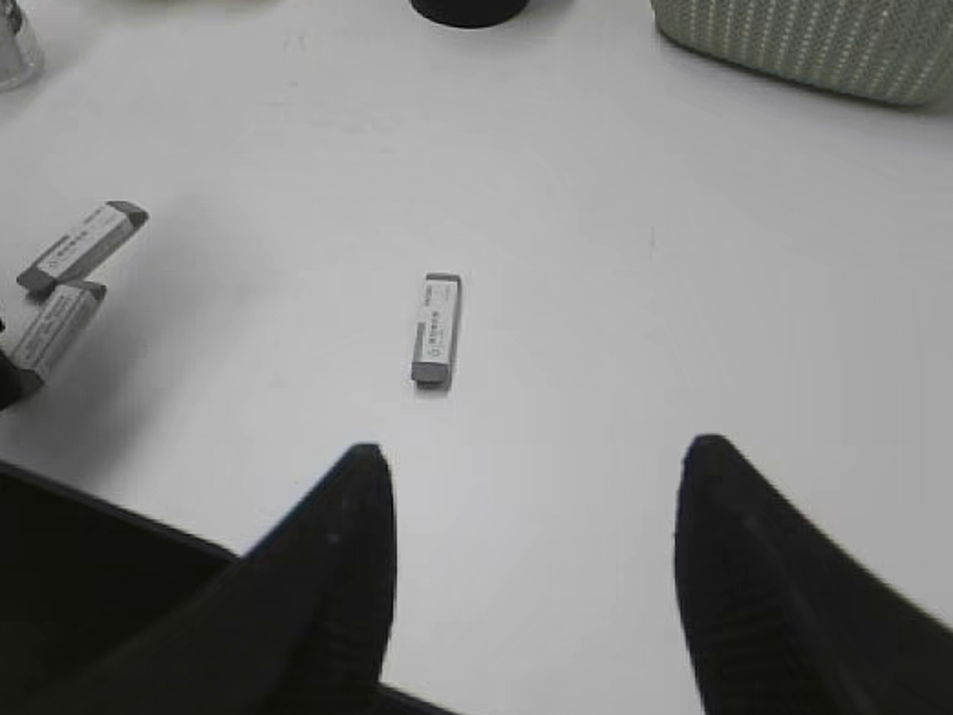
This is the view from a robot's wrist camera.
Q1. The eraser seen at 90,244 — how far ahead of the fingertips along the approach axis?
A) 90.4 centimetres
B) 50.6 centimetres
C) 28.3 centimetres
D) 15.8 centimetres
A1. C

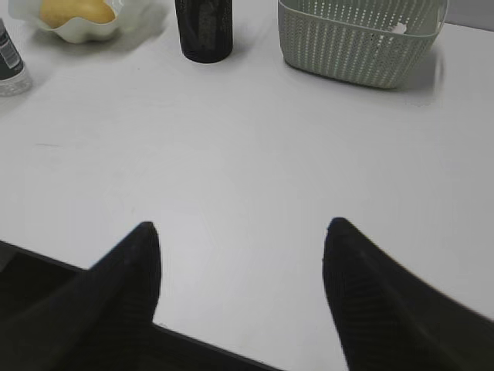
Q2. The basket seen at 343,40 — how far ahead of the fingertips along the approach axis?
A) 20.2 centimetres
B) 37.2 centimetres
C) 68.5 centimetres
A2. B

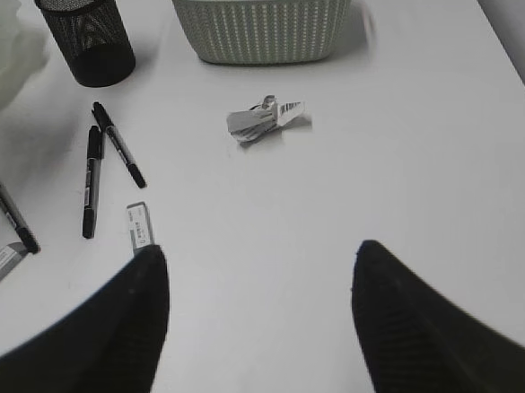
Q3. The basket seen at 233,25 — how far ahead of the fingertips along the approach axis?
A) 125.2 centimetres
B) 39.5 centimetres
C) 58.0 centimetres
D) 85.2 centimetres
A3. B

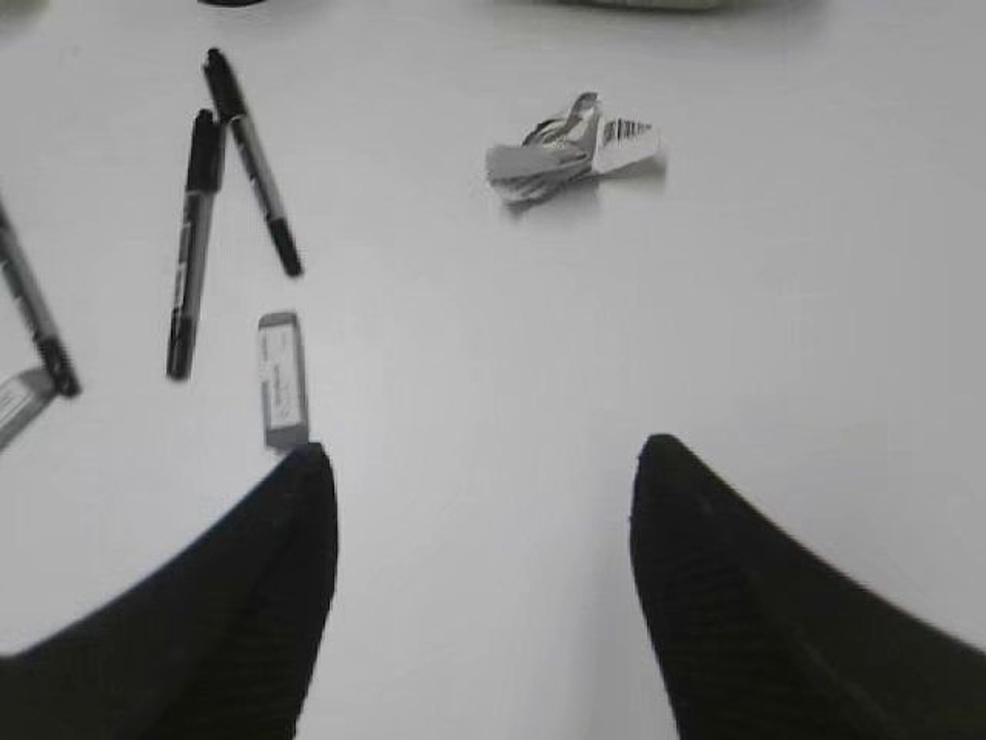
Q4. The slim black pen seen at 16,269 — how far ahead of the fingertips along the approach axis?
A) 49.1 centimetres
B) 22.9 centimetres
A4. B

